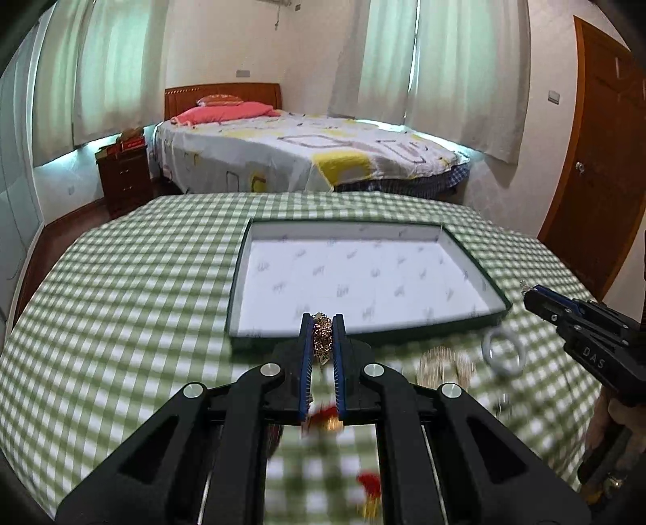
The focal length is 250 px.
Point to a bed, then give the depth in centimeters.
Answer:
(306, 153), 61.1 centimeters

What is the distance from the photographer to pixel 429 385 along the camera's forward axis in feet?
0.647

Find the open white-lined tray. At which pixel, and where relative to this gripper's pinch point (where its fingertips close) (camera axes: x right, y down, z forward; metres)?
(242, 266), offset (-0.099, -0.028, 0.162)

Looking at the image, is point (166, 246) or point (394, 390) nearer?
point (394, 390)

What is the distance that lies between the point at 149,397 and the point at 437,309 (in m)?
0.333

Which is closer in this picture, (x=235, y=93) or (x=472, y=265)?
(x=472, y=265)

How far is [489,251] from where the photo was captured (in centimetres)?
42.8

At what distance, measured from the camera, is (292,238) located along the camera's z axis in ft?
1.258

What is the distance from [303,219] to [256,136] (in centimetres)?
61.4

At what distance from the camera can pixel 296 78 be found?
2208 millimetres

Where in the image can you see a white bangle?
(504, 348)

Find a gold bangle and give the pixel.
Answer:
(444, 363)

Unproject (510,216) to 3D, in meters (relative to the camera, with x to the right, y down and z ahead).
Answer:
(1.337, -0.318, 1.391)

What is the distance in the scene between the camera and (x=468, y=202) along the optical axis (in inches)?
62.69

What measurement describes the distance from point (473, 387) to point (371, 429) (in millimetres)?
118

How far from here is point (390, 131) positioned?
1569 millimetres

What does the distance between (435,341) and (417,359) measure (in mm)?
35

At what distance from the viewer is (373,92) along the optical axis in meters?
1.643

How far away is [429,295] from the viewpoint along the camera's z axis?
30.7cm

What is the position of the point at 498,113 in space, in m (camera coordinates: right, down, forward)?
(1.137, -0.962, 1.108)

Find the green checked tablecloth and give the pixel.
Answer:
(120, 303)

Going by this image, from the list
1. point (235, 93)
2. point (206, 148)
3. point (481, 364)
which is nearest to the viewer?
point (481, 364)

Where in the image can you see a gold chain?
[321,337]
